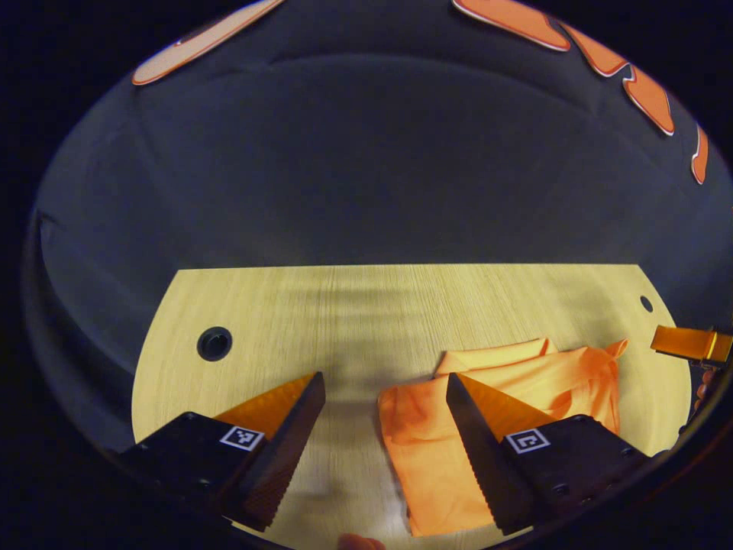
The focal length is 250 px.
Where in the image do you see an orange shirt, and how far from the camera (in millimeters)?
[538,383], 210 millimeters

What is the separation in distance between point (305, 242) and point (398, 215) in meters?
0.123

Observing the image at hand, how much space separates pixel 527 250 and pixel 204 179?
0.449m

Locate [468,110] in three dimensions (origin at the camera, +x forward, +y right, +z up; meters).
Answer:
(0.156, 0.086, 0.167)

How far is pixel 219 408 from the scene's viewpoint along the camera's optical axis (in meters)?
0.209

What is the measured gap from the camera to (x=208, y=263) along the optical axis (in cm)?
33.8

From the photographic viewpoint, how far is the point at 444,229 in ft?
0.944

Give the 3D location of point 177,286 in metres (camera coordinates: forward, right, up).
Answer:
(0.338, -0.336, -0.019)

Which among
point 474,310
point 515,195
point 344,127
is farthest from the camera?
point 474,310

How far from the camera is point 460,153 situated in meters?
0.197

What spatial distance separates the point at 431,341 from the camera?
0.283 metres

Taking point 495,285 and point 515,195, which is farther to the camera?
point 495,285

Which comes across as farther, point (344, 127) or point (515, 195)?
point (515, 195)

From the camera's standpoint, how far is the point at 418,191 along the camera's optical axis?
0.241 m

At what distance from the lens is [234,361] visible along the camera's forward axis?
257 mm

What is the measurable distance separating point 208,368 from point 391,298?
0.273 meters

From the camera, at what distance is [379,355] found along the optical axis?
272 mm

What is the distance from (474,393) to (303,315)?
0.808 ft
